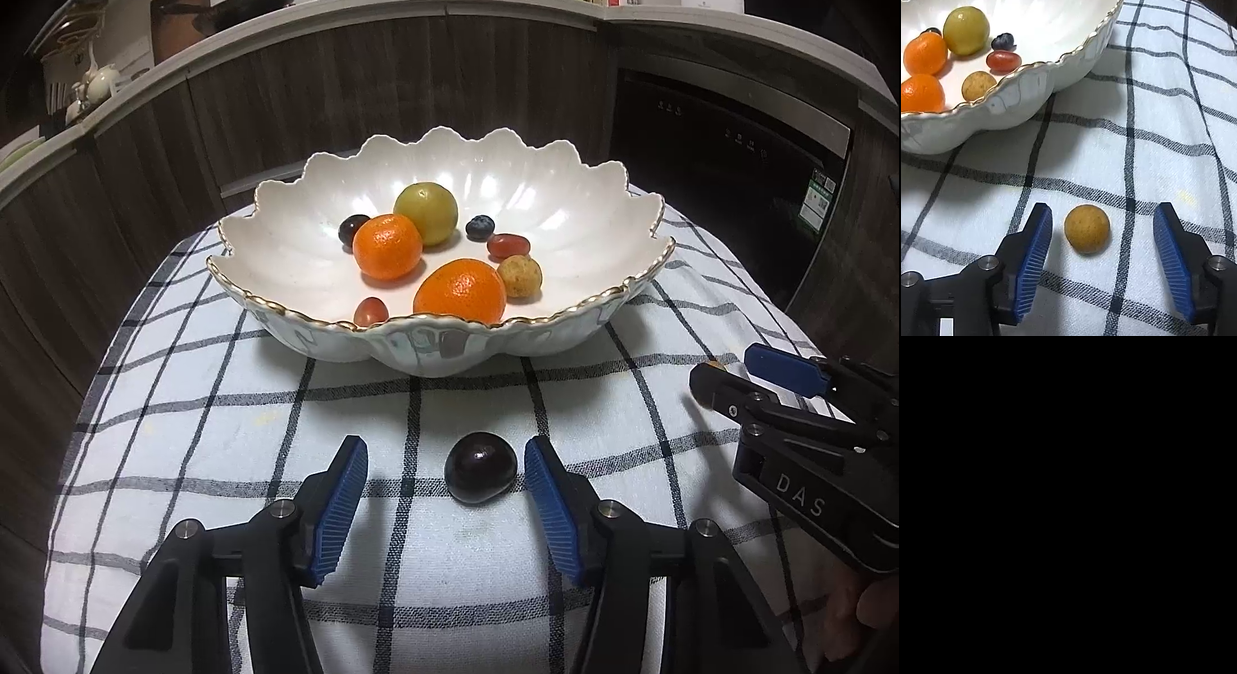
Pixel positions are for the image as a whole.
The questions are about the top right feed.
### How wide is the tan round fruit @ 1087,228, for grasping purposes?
The tan round fruit @ 1087,228: about 0.022 m.

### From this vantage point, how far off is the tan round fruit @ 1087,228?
The tan round fruit @ 1087,228 sits about 0.120 m away.

